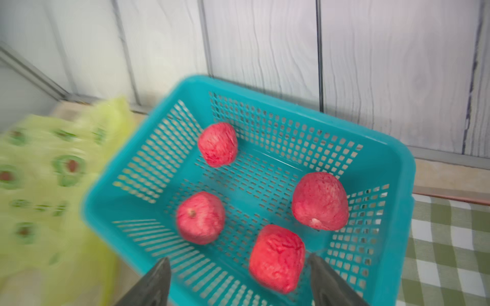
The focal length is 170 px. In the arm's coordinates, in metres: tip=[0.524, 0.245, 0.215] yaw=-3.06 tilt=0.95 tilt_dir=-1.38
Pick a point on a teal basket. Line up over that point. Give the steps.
Teal basket: at (392, 169)
Spot straight below the gripper: (258, 257)
Error right in the picture ≈ 0.165 m
Error up in the picture ≈ 0.088 m
Picture right, in the arm's axes = (cos(yaw), sin(yaw)) = (cos(-3.06), sin(-3.06)) = (-0.997, -0.082)
Picture up, in the arm's axes = (-sin(yaw), cos(yaw)) = (0.082, -0.997)
Move = error right × picture right + error up × picture up = 0.165 × (-0.997, -0.082) + 0.088 × (0.082, -0.997) = (-0.157, -0.101) m
New position = tip + move = (0.524, 0.245) + (-0.157, -0.101) = (0.367, 0.144) m
Length of the move = √((-0.157)² + (-0.101)²) = 0.187 m
Lined up before moving (within 0.02 m)? 0.187 ≥ 0.02, so no
